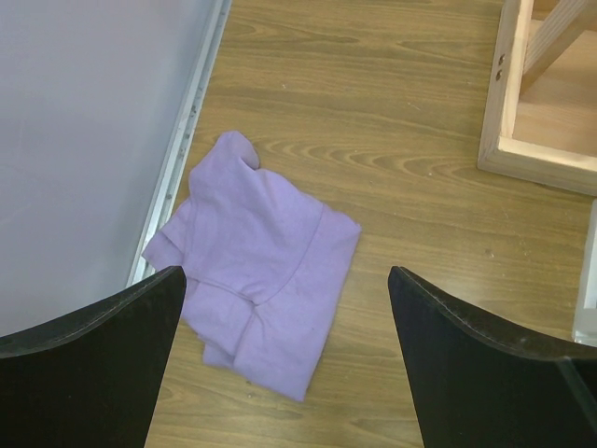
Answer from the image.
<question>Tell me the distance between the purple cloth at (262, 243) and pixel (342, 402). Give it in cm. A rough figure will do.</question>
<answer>18 cm</answer>
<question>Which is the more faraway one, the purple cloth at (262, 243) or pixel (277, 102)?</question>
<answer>pixel (277, 102)</answer>
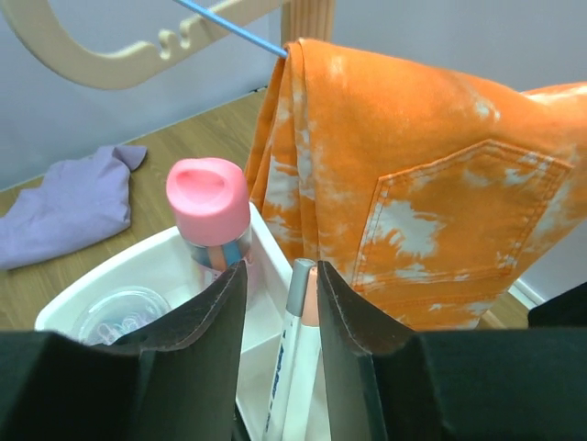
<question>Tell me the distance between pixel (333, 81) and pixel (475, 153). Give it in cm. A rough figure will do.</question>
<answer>10 cm</answer>
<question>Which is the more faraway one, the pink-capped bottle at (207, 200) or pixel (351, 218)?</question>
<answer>pixel (351, 218)</answer>
